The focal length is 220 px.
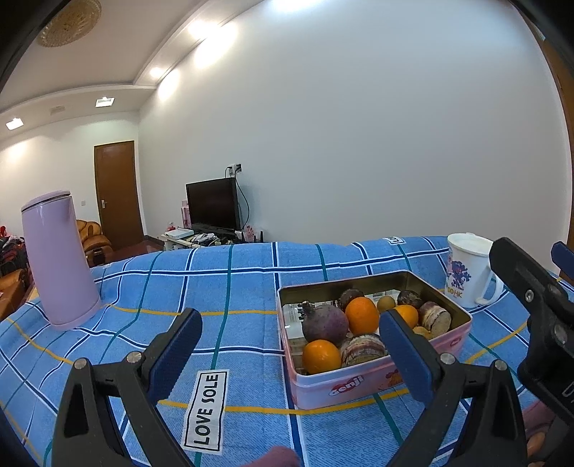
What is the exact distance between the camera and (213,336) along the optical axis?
0.25 m

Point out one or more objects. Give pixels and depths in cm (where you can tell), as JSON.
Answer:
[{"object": "lilac kettle", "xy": [58, 262]}, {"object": "purple round fruit", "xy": [324, 323], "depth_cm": 21.2}, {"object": "white printed mug", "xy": [467, 273], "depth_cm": 23.9}, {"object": "TV", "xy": [211, 206], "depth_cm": 193.7}, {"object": "pink tin", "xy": [372, 386], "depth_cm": 15.5}]

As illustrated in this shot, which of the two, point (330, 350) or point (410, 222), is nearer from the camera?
point (330, 350)

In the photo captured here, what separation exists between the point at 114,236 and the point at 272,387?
457.4 cm

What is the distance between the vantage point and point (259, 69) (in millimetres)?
1360

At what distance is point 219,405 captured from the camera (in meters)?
0.15

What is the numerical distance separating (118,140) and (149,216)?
1767mm

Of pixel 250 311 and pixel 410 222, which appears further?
pixel 410 222

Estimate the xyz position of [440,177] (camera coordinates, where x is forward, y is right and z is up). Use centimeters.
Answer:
(91.7, 79.1, 36.6)

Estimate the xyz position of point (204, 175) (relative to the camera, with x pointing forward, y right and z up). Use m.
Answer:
(2.118, -0.887, 0.762)

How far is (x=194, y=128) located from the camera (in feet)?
6.69

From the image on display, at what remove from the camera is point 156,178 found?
2.95m

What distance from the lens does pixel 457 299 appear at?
262 mm

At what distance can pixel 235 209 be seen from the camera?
1.76 meters

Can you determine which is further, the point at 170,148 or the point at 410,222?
the point at 170,148

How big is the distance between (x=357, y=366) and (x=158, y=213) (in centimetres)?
379.0

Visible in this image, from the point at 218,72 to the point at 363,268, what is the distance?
7.757ft

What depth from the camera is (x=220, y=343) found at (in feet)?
0.78
